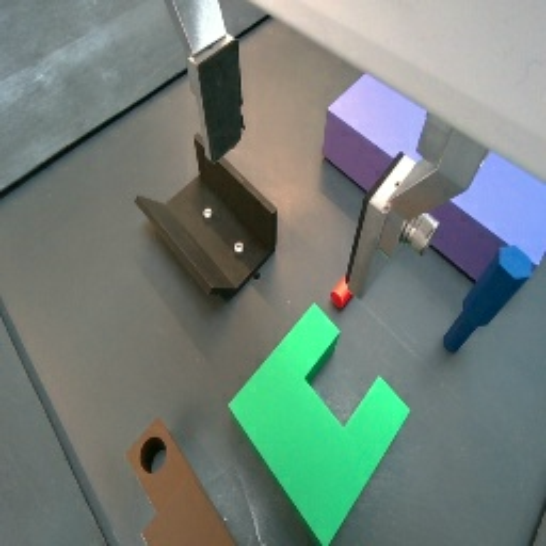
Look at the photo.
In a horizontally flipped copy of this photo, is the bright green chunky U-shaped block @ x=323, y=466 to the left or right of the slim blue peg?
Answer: right
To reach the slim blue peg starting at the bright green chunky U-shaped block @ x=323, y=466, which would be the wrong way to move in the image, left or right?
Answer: left
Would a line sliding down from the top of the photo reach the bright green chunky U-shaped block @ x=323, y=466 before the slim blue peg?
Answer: no
